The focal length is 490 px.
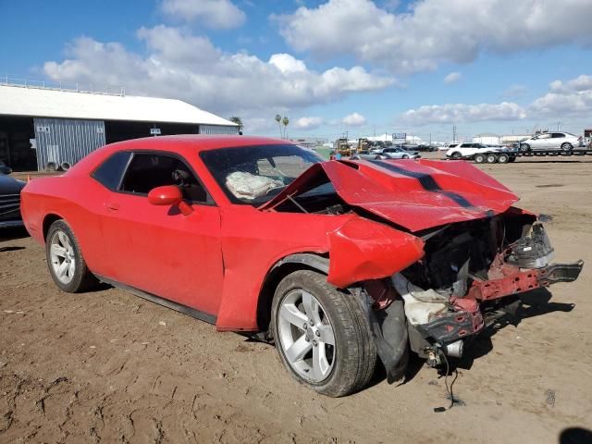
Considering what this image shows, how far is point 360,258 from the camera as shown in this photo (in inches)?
101

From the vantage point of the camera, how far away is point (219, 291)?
3.35m

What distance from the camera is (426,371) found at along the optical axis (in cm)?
319

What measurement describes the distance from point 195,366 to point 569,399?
2.31 meters

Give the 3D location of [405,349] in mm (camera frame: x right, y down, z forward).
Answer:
(607, 704, 2709)

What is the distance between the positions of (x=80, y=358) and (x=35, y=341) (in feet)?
1.87

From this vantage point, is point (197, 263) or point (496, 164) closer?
point (197, 263)

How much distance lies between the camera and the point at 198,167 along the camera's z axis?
12.1ft

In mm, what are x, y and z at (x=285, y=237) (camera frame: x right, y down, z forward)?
(-65, 93, 2971)

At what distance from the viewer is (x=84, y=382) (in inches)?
124

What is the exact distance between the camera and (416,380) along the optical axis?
3.07 meters

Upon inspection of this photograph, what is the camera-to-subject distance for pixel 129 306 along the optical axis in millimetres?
4590

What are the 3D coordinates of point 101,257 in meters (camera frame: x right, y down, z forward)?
(-1.74, 0.32, 4.39)

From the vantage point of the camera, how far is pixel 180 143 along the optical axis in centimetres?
402

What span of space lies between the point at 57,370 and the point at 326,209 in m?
2.14

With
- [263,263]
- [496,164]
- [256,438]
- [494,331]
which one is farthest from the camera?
[496,164]

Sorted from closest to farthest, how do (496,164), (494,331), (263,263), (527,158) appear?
(263,263) < (494,331) < (496,164) < (527,158)

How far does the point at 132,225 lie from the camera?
395 centimetres

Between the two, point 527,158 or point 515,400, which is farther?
point 527,158

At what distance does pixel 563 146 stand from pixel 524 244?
36134 mm

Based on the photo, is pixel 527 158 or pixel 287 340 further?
pixel 527 158

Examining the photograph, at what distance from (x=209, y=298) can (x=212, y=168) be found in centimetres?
97

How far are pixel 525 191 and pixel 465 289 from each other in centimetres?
1175
